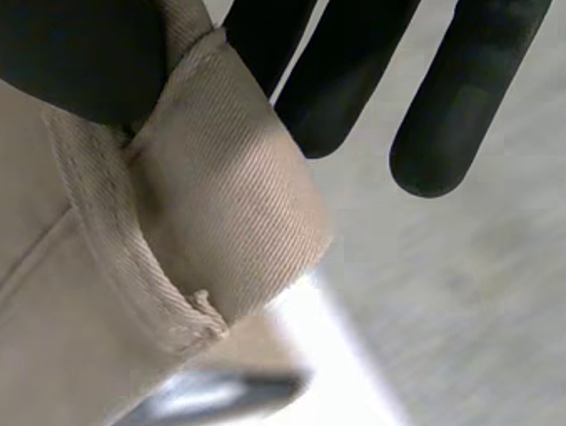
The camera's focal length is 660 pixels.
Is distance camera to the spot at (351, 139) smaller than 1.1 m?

Yes

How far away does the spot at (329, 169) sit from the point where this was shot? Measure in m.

0.589

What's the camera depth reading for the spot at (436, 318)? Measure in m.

0.592

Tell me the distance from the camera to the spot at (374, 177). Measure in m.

0.580

